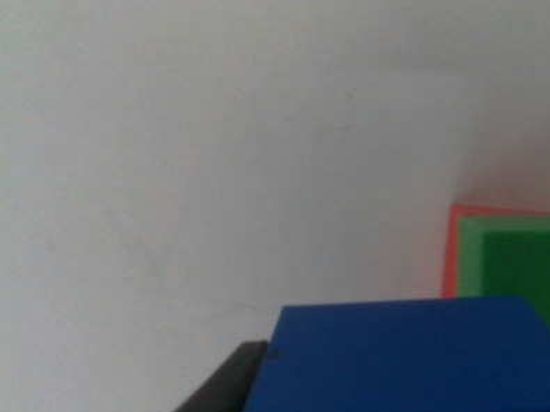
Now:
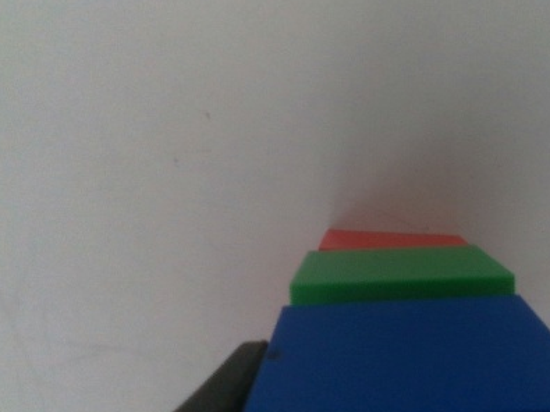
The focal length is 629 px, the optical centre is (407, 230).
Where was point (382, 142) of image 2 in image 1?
[505, 124]
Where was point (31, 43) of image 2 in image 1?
[192, 23]
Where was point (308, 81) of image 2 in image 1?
[441, 65]
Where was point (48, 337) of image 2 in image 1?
[191, 294]
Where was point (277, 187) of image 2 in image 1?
[407, 163]
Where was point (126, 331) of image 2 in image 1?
[262, 292]
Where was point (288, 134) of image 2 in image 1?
[420, 114]
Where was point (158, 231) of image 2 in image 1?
[297, 200]
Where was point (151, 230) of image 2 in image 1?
[290, 198]
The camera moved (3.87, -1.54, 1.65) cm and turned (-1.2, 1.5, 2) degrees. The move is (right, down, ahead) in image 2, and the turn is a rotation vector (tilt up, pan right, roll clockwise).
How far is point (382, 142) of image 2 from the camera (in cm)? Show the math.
Same point in image 1: (505, 124)
Lens distortion: small
Corrected for the turn = (505, 124) rotated by (1.2, -1.5, -2) degrees = (485, 108)
Shift in x = 485 − 382 = 103 px
Pixels from centre = 485 − 407 = 78 px
Depth = (focal length × move right − pixels from centre × move ahead) ÷ shift = (629 × 3.87 − 78 × 1.65) ÷ 103 = (2434.23 − 128.7) ÷ 103 = 2305.53 ÷ 103 = 22.4 cm
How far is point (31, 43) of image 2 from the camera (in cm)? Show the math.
Same point in image 1: (192, 23)
Lens distortion: small
Corrected for the turn = (192, 23) rotated by (1.2, -1.5, -2) degrees = (164, 14)
Shift in x = 164 − 31 = 133 px
Pixels from centre = 164 − 407 = -243 px
Depth = (focal length × move right − pixels from centre × move ahead) ÷ shift = (629 × 3.87 − (-243) × 1.65) ÷ 133 = (2434.23 − (-400.95)) ÷ 133 = 2835.18 ÷ 133 = 21.3 cm
